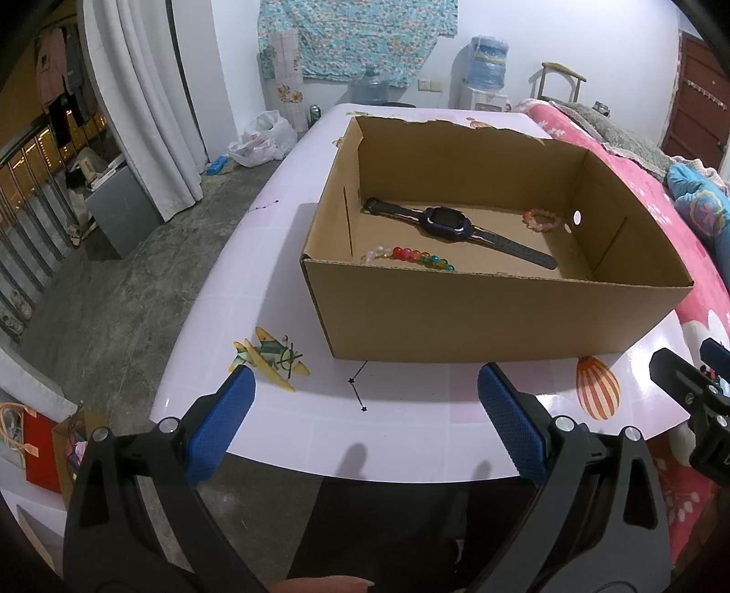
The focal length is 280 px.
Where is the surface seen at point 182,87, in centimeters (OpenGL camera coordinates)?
(-106.8, 117.6, -102.8)

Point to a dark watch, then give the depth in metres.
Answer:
[450,224], 0.283 metres

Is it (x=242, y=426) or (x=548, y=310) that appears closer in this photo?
(x=548, y=310)

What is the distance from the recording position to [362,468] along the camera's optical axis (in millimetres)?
163

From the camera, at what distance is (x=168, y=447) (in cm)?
4.8

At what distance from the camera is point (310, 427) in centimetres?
18.2

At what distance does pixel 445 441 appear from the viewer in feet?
0.564

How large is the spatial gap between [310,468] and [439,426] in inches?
3.78

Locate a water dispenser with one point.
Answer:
[486, 75]

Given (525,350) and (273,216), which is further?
(273,216)

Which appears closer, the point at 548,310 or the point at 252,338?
the point at 548,310

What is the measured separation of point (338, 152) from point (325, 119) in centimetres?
47.2

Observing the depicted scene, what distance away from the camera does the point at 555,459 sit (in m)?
0.050

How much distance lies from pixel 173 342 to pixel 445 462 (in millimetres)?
903

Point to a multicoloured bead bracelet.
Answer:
(411, 257)

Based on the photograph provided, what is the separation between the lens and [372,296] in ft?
0.471

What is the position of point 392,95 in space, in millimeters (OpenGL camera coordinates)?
(178, 1365, -1612)

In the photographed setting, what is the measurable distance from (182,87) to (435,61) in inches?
63.95

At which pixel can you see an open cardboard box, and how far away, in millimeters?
(479, 315), 151 millimeters

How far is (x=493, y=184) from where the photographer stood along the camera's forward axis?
29.7 centimetres

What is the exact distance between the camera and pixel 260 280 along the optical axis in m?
0.266

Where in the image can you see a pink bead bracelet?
(542, 220)
